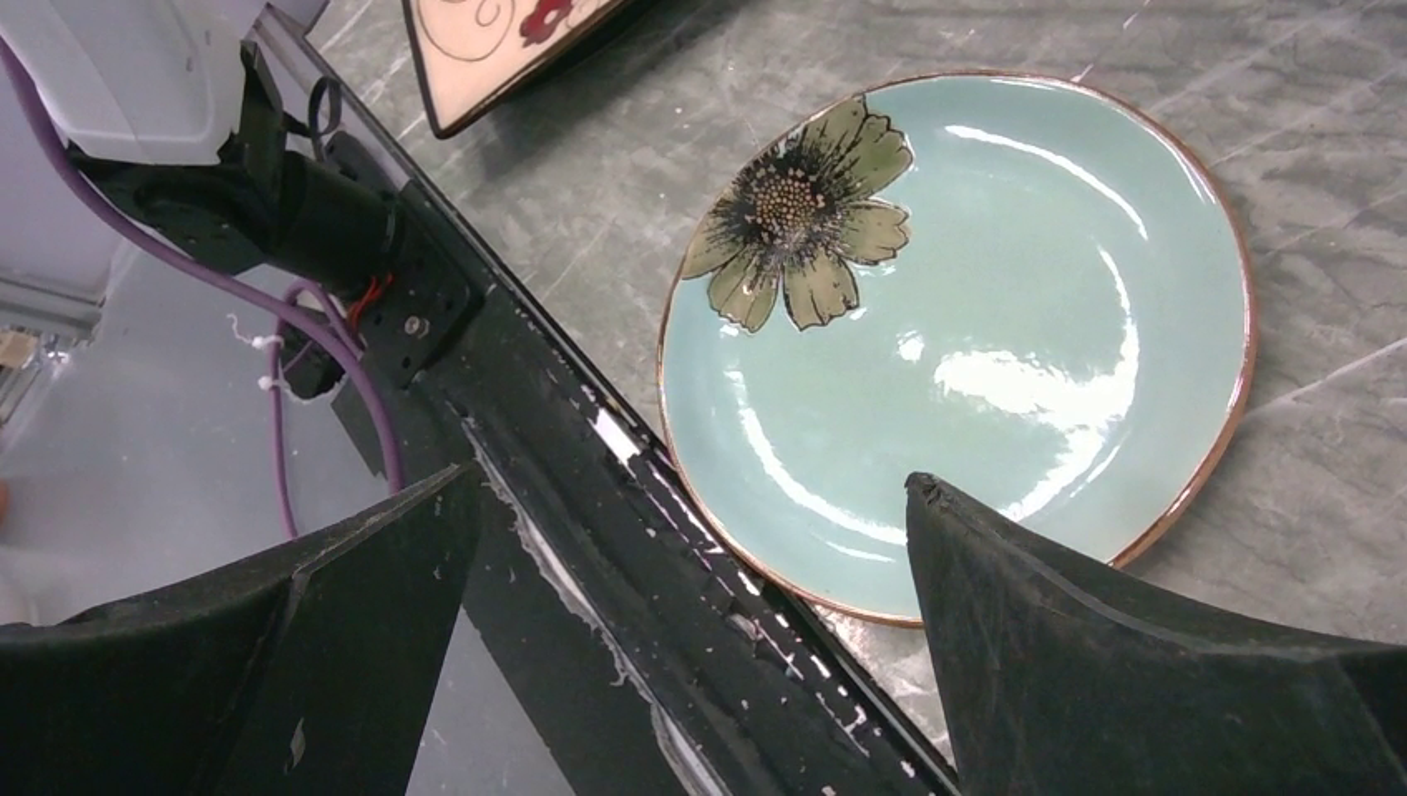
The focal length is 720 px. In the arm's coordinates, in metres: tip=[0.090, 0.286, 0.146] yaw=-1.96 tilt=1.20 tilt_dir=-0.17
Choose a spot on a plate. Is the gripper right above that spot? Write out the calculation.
Plate: at (959, 310)
Spot straight below the gripper: (876, 531)
Error right in the image ≈ 0.034 m
Error up in the image ≈ 0.078 m
Image right, in the arm's axes = (cos(yaw), sin(yaw)) = (cos(-1.96), sin(-1.96)) = (-0.379, -0.925)
Image up, in the arm's axes = (-sin(yaw), cos(yaw)) = (0.925, -0.379)
Move = error right * image right + error up * image up = 0.034 * (-0.379, -0.925) + 0.078 * (0.925, -0.379) = (0.059, -0.061) m
Target = tip + move = (0.090, 0.286) + (0.059, -0.061) = (0.149, 0.225) m
Distance to move = sqrt(0.059^2 + (-0.061)^2) = 0.085 m
Lined up (within 0.02 m)? 0.085 >= 0.02, so no
